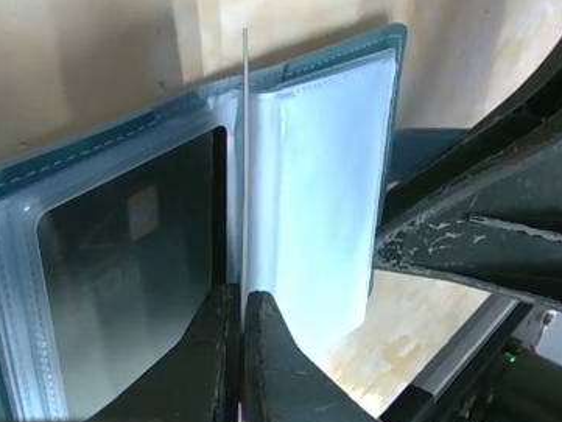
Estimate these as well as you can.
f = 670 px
- Report the depth value at the point at <140, 323>.
- Close to 0.153 m.
- I need to know: is the point at <217, 293> nearer the camera than the point at <137, 396> is? (yes/no)
- No
- Depth estimate for the point at <120, 19>, please.
- Roughly 0.132 m.
- How far is the point at <421, 232> from me, looking through this camera?
- 0.218 m.
- Identify the one closer to the camera: the point at <36, 184> or the point at <542, 274>.
- The point at <36, 184> is closest.
